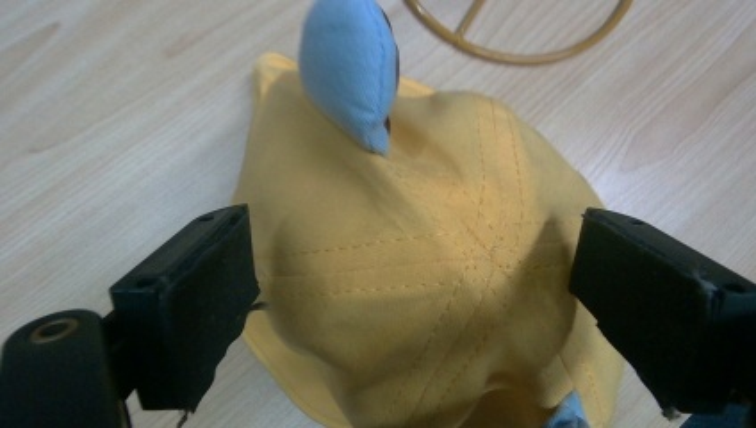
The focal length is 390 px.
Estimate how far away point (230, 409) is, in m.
0.204
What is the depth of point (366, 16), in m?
0.081
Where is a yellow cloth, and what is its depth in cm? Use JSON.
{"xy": [423, 329], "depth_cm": 8.3}
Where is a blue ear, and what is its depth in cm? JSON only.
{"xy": [348, 49], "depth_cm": 8.2}
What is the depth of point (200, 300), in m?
0.071
